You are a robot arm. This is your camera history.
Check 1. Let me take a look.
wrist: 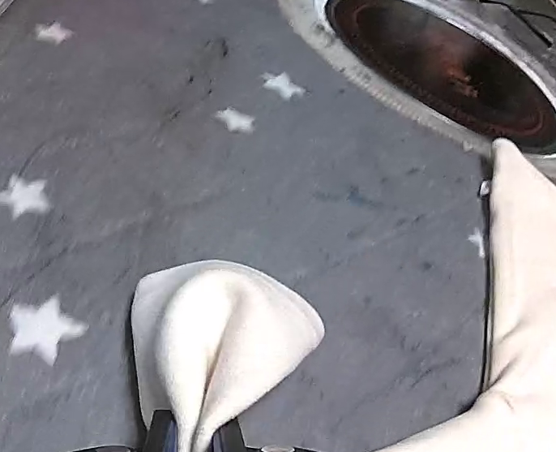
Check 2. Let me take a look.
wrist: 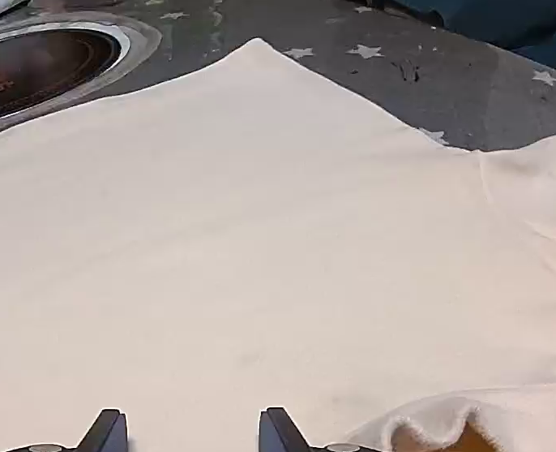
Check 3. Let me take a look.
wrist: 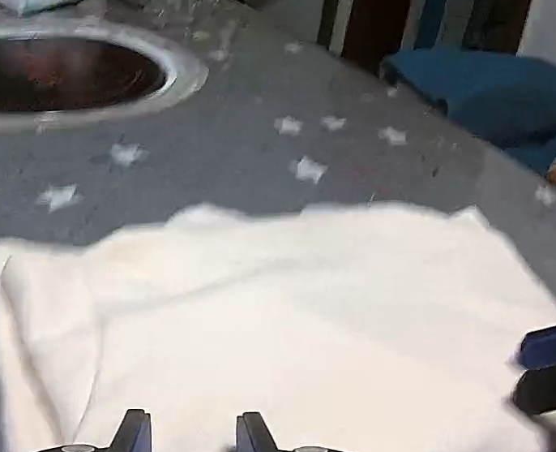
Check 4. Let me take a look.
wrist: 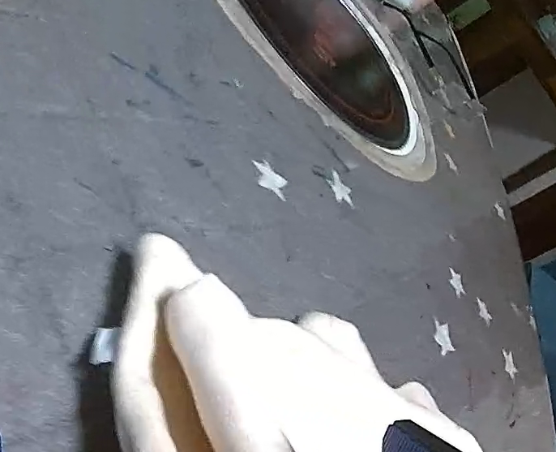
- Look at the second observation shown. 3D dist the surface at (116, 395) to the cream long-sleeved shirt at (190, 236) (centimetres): 8.6
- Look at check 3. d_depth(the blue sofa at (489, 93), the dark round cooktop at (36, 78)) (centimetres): 84.1
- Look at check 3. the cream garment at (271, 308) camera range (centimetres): 23.4
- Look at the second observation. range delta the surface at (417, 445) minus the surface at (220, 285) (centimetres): -8.5
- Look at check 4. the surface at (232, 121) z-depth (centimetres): 31.1
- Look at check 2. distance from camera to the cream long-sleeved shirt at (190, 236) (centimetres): 24.7
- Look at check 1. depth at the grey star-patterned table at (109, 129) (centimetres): 28.1
